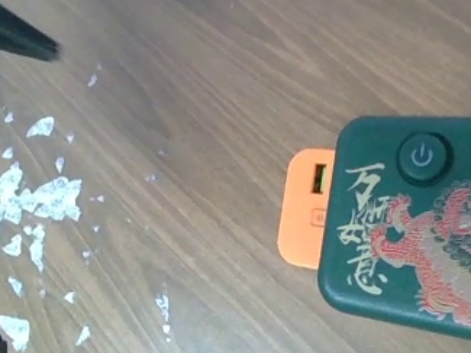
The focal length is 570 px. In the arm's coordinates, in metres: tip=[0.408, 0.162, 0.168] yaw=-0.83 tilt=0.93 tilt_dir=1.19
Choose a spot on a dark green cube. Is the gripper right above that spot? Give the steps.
Dark green cube: pixel (444, 209)
Spot straight below the gripper: (384, 317)
Offset right in the picture ≈ 0.018 m
Offset up in the picture ≈ 0.026 m
Picture right, in the arm's axes = (cos(yaw), sin(yaw)) = (cos(-0.83), sin(-0.83)) = (0.675, -0.738)
Picture up, in the arm's axes = (-sin(yaw), cos(yaw)) = (0.738, 0.675)
Move = offset right · picture right + offset up · picture up = 0.018 · (0.675, -0.738) + 0.026 · (0.738, 0.675) = (0.031, 0.004) m
New position = tip + move = (0.408, 0.162) + (0.031, 0.004) = (0.439, 0.166) m
Distance to move = √(0.031² + 0.004²) = 0.031 m
Lined up (within 0.02 m)? 0.031 ≥ 0.02, so no
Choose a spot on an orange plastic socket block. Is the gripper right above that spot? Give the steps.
Orange plastic socket block: pixel (312, 165)
Spot straight below the gripper: (384, 317)
Offset right in the picture ≈ -0.047 m
Offset up in the picture ≈ 0.060 m
Picture right, in the arm's axes = (cos(yaw), sin(yaw)) = (cos(-0.83), sin(-0.83)) = (0.675, -0.738)
Picture up, in the arm's axes = (-sin(yaw), cos(yaw)) = (0.738, 0.675)
Move = offset right · picture right + offset up · picture up = -0.047 · (0.675, -0.738) + 0.060 · (0.738, 0.675) = (0.013, 0.075) m
New position = tip + move = (0.408, 0.162) + (0.013, 0.075) = (0.421, 0.237) m
Distance to move = √(0.013² + 0.075²) = 0.076 m
Lined up (within 0.02 m)? 0.076 ≥ 0.02, so no
